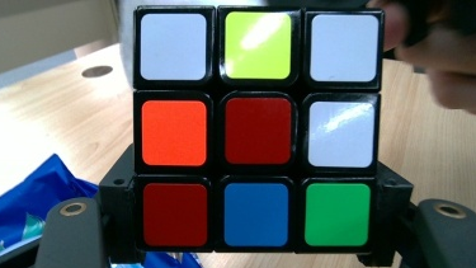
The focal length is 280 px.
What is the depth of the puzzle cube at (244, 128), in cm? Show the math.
Physical span: about 6.3 cm
Edges: (134, 127), (377, 130)
Span in pixels = sqrt((377 - 134)^2 + (130 - 127)^2) = 243 px
Distance = focal length * physical span / span in pixels = 280 * 6.3 / 243 = 7.3 cm
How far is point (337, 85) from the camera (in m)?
0.068
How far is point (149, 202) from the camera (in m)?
0.074
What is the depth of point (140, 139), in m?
0.073
